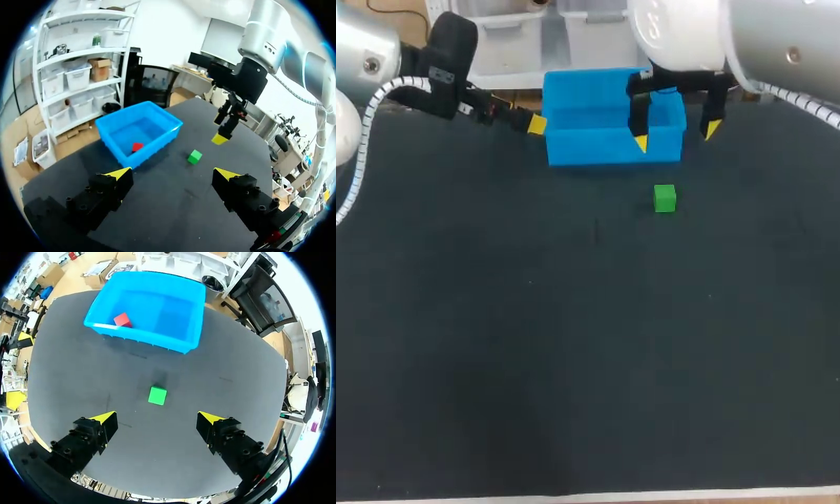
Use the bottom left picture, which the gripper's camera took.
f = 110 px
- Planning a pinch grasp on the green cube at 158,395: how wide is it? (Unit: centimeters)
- Close to 3 centimeters.
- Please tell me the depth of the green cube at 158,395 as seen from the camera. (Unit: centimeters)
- Estimated at 21 centimeters.
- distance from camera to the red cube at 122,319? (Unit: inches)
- The red cube at 122,319 sits about 8 inches away.
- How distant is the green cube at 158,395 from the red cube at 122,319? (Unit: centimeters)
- 18 centimeters or so.
